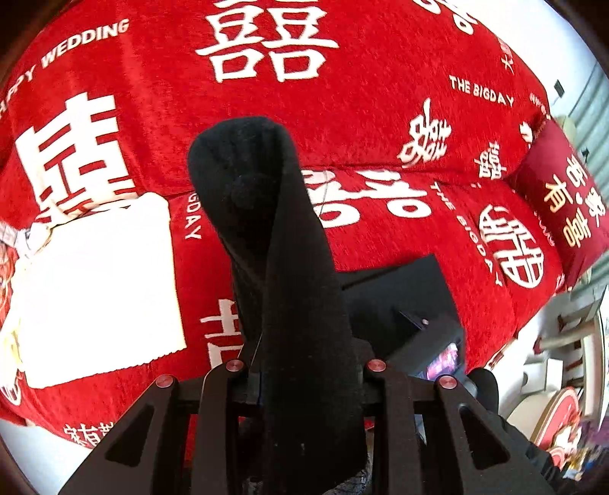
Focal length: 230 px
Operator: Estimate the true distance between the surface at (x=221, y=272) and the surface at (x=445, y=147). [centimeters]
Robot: 64.2 centimeters
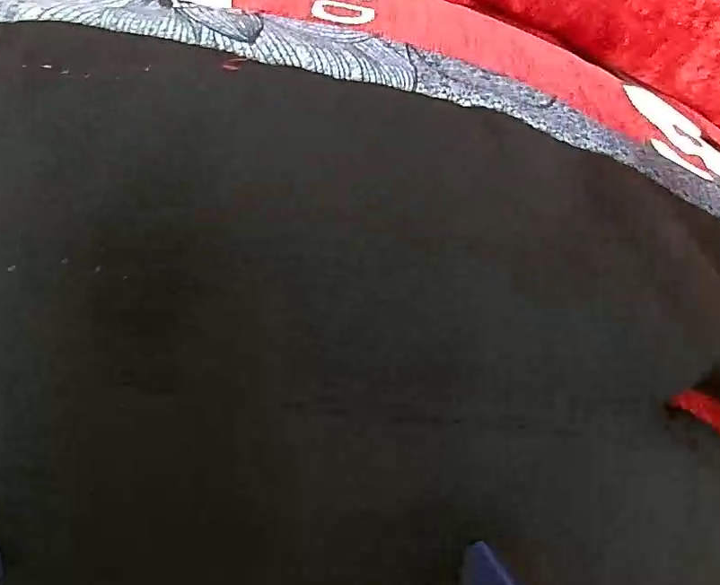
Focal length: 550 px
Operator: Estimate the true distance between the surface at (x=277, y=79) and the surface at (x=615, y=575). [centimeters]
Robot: 19.6 centimeters
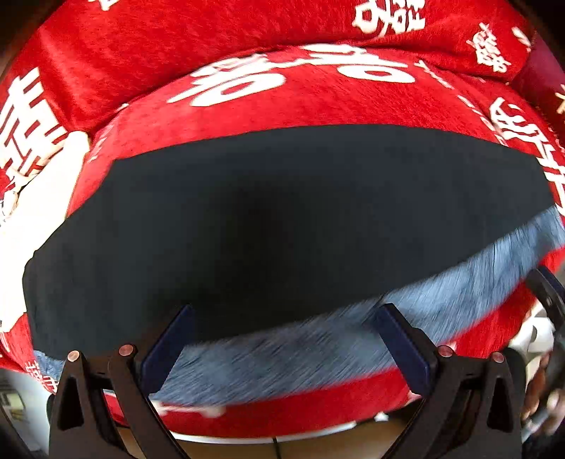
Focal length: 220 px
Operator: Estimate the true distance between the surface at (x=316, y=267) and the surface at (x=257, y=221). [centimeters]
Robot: 4.3 centimeters
